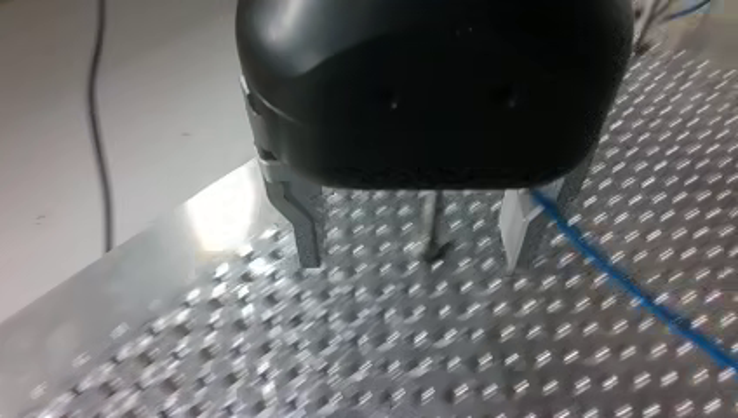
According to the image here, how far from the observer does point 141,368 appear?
0.812ft

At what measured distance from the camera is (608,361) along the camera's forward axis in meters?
0.25

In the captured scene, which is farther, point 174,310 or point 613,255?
point 613,255

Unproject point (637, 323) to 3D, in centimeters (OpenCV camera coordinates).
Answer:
(13.2, 5.1, 26.5)

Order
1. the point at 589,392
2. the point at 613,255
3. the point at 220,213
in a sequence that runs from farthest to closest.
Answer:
the point at 220,213 > the point at 613,255 > the point at 589,392

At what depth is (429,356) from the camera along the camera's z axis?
0.25 metres

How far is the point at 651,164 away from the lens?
1.129 feet

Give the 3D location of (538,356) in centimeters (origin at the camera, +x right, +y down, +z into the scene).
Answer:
(7.9, 6.4, 25.3)

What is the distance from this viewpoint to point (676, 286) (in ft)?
0.92

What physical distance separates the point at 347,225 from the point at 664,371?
0.577 ft

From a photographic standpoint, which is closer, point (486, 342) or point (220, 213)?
point (486, 342)

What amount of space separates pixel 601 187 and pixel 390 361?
0.18 meters

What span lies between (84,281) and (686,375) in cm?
30.3

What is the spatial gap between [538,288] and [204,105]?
0.28m

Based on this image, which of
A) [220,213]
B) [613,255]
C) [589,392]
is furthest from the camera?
[220,213]

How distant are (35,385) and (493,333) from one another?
0.704 feet

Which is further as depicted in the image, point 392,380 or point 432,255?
point 432,255

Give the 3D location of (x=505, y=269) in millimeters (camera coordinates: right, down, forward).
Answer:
(72, 26, 287)

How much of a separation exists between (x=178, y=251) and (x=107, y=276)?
0.04 m

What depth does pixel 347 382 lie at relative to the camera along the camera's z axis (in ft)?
0.80

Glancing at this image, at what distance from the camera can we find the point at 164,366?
248 mm

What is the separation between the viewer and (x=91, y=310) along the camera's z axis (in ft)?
0.88

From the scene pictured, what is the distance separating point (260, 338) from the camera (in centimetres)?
25.8
